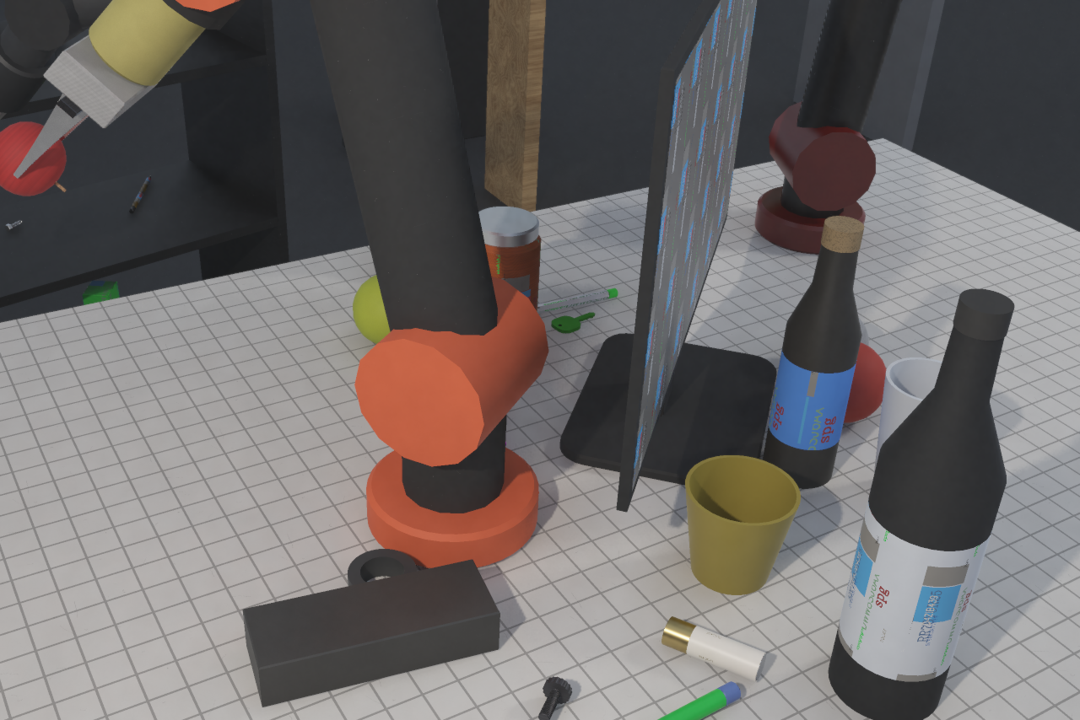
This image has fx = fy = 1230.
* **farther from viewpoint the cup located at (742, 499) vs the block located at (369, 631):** the cup
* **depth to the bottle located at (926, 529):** 29 inches
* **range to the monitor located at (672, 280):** 35 inches
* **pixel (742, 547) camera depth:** 35 inches
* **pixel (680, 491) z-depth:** 40 inches
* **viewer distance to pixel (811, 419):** 39 inches
